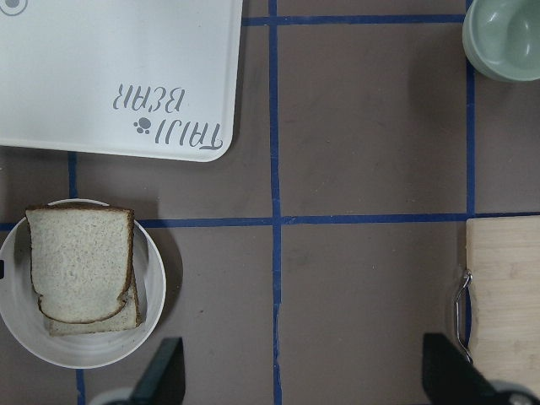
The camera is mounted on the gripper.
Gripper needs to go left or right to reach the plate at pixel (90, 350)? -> left
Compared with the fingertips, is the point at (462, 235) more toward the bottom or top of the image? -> top
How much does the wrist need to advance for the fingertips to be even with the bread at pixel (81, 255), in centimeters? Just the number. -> 27
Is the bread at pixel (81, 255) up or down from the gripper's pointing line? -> down
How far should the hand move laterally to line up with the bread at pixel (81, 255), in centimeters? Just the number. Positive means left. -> 22
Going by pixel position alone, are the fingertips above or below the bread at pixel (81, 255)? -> below
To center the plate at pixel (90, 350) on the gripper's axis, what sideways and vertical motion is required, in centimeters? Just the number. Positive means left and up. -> [23, -16]
